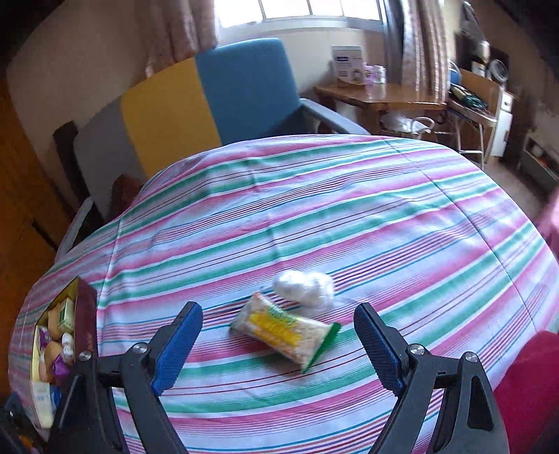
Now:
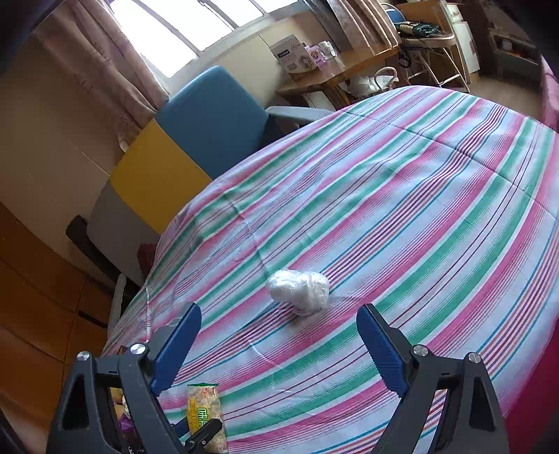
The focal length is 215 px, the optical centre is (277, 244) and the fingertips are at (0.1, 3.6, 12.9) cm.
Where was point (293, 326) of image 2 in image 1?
[295, 314]
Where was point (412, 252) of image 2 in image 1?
[417, 283]
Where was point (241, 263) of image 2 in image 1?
[248, 234]
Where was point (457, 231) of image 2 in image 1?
[453, 280]
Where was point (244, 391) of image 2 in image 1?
[228, 367]
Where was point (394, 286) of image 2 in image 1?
[399, 305]
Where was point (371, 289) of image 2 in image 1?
[379, 301]
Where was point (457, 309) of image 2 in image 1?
[441, 339]
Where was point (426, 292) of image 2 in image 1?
[421, 318]
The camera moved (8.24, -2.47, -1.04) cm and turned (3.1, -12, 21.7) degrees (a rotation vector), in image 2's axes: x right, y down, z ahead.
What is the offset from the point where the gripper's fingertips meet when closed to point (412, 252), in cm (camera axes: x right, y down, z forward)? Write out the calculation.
In image 1: (417, 283)
Lens distortion: too large to triangulate
Estimated depth ~ 19.0 cm
Right of the camera ~ 13.9 cm
Down from the camera ~ 0.8 cm
From the fingertips = (right, down, depth) - fingertips = (13.9, 0.8, 19.0) - (0.1, 3.6, 12.9) = (13.8, -2.8, 6.1) cm
Would closing now pinch that exact spot? no
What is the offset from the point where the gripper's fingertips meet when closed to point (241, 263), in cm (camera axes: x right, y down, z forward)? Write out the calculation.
In image 1: (248, 234)
Lens distortion: small
With the camera's turn undone = (248, 234) rotated by (-3.1, 12, -21.7) degrees = (293, 248)
Shift in x = 293 - 241 = 52 px
Pixels from centre = 293 - 277 = 16 px
Depth = (focal length * move right - pixels from centre * move ahead) / shift = (215 * 8.24 - 16 * (-1.04)) / 52 = (1771.6 - (-16.64)) / 52 = 1788.24 / 52 = 34.4 cm
Right of the camera ~ -5.9 cm
Down from the camera ~ 3.2 cm
From the fingertips = (right, down, depth) - fingertips = (-5.9, 3.2, 34.4) - (0.1, 3.6, 12.9) = (-6.0, -0.4, 21.5) cm
Would closing now pinch that exact spot? no
